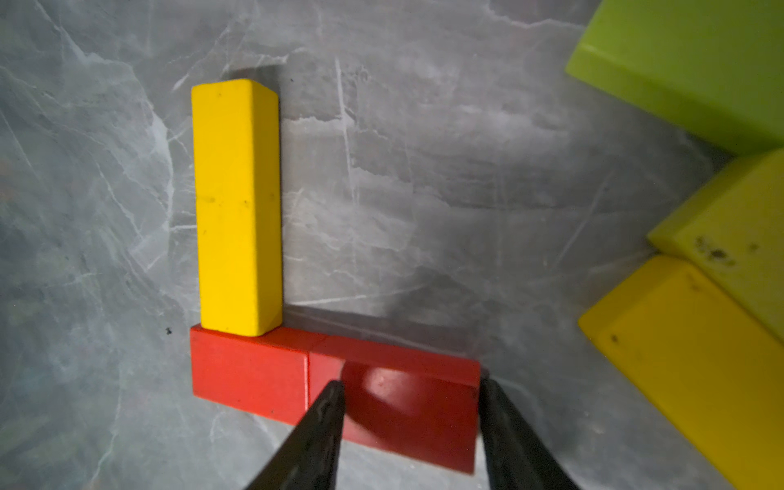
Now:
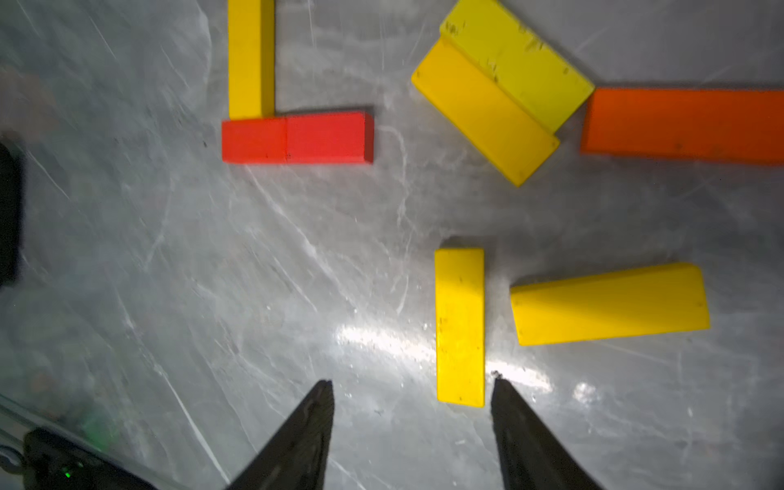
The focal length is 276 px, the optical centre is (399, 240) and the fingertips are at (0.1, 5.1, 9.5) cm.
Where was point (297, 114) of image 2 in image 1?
[327, 328]
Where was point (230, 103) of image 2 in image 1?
[201, 298]
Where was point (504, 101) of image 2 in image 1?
out of view
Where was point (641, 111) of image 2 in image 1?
out of view
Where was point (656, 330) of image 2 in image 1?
out of view
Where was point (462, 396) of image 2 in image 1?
out of view
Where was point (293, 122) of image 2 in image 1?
[321, 353]
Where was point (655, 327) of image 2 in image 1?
out of view
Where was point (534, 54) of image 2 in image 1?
out of view
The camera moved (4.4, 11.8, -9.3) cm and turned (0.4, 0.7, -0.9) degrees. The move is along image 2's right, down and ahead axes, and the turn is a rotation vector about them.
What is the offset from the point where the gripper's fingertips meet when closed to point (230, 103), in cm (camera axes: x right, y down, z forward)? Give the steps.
In image 1: (201, 298)
Lens distortion: small
With the camera's turn undone = (201, 298) rotated by (-0.4, -0.7, 0.9) degrees = (195, 297)
Parallax in y = 297 - 103 = 194 px
Pixels from centre = 297 - 240 = 57 px
Depth = (focal length * move down - pixels from centre * move ahead) / parallax = (276 * 11.8 - 57 * (-9.3)) / 194 = (3256.8 - (-530.1)) / 194 = 3786.9 / 194 = 19.5 cm
Right of the camera: about -12.1 cm
Down from the camera: about -9.1 cm
Offset = (right, down, depth) - fingertips = (-12.1, -9.1, 19.5) - (0.1, 5.1, 9.5) = (-12.2, -14.2, 10.0) cm
Between the fingers? no
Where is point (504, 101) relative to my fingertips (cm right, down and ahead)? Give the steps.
In image 1: out of view, so can't triangulate
Depth: about 15.5 cm
Right of the camera: about 5.9 cm
Down from the camera: about -7.3 cm
Offset = (right, down, depth) - fingertips = (5.9, -7.3, 15.5) - (0.1, 5.1, 9.5) = (5.8, -12.4, 6.0) cm
Between the fingers? no
